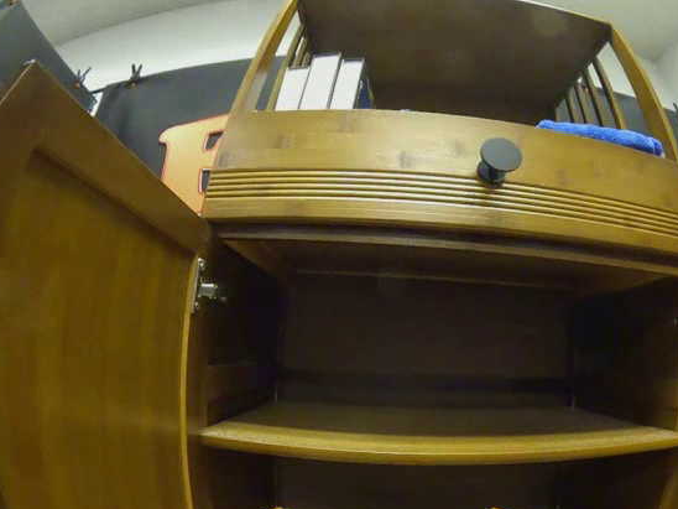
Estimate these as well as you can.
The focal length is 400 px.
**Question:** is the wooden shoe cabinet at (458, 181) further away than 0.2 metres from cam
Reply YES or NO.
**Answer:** YES

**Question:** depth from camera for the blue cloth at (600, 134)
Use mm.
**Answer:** Estimated at 391 millimetres.

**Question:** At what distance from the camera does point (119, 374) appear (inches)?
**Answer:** Somewhere near 9 inches.

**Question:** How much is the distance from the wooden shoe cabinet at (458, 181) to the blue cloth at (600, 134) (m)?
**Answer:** The distance is about 0.23 metres.

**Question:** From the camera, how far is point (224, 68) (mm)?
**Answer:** Roughly 968 millimetres.

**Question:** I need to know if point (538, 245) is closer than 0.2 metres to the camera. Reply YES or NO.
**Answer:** NO

